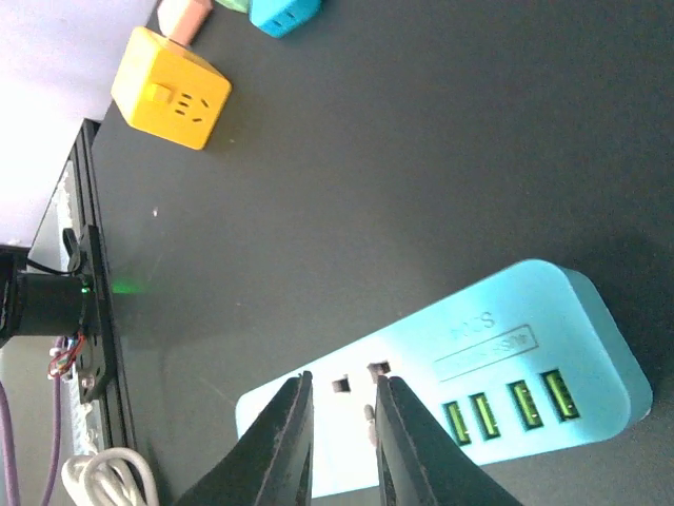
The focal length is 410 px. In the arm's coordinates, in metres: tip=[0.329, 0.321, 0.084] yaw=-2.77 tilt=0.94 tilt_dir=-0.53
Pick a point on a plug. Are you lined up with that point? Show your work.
Plug: pixel (277, 18)
Going straight down, the gripper lands at: (439, 386)
Error right in the image ≈ -0.108 m
Error up in the image ≈ 0.218 m
Image right, in the arm's axes = (cos(yaw), sin(yaw)) = (cos(-2.77), sin(-2.77)) = (-0.932, -0.363)
Image up, in the arm's axes = (-sin(yaw), cos(yaw)) = (0.363, -0.932)
Move = error right × image right + error up × image up = -0.108 × (-0.932, -0.363) + 0.218 × (0.363, -0.932) = (0.180, -0.164) m
New position = tip + move = (0.329, 0.321) + (0.180, -0.164) = (0.509, 0.157) m
Length of the move = √(0.180² + (-0.164)²) = 0.244 m
Lined up (within 0.02 m)? 0.244 ≥ 0.02, so no
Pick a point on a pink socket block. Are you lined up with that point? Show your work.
Pink socket block: pixel (181, 18)
Going straight down, the gripper lands at: (439, 386)
Error right in the image ≈ -0.231 m
Error up in the image ≈ 0.291 m
Image right, in the arm's axes = (cos(yaw), sin(yaw)) = (cos(-2.77), sin(-2.77)) = (-0.932, -0.363)
Image up, in the arm's axes = (-sin(yaw), cos(yaw)) = (0.363, -0.932)
Move = error right × image right + error up × image up = -0.231 × (-0.932, -0.363) + 0.291 × (0.363, -0.932) = (0.321, -0.187) m
New position = tip + move = (0.329, 0.321) + (0.321, -0.187) = (0.650, 0.134) m
Length of the move = √(0.321² + (-0.187)²) = 0.371 m
Lined up (within 0.02 m)? 0.371 ≥ 0.02, so no
